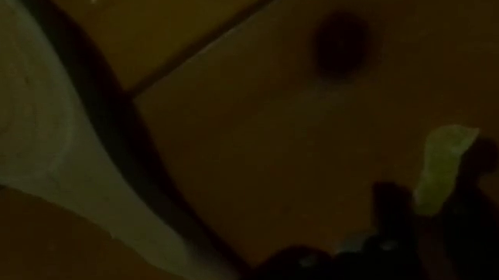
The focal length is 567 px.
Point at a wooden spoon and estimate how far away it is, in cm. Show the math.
Position in the image: (26, 127)
Endpoints: (2, 184), (81, 30)
Size in pixels = √((81 − 2)² + (184 − 30)²) = 173 px
Actual size ≈ 5.0 cm
Depth = focal length × actual size / size in pixels = 567 × 5.0 / 173 = 16.4 cm
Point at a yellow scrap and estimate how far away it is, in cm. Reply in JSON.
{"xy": [442, 167], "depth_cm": 16.2}
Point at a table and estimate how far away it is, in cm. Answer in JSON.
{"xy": [258, 107], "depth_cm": 16.4}
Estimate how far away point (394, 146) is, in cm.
16.5
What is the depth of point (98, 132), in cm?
15.8
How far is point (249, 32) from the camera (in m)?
0.158
